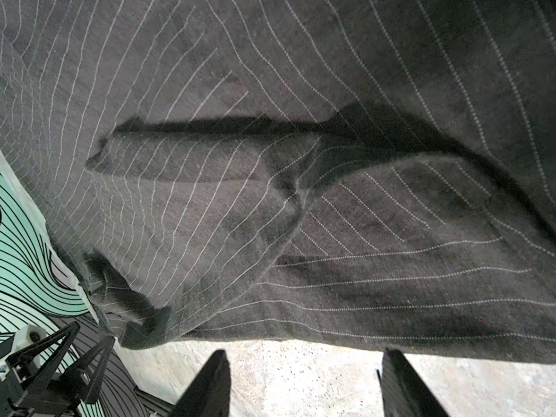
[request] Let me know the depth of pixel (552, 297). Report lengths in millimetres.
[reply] approx. 101 mm
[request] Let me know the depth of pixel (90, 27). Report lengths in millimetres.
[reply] approx. 200 mm
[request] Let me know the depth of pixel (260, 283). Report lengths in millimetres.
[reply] approx. 205 mm
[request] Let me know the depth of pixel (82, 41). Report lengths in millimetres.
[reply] approx. 214 mm
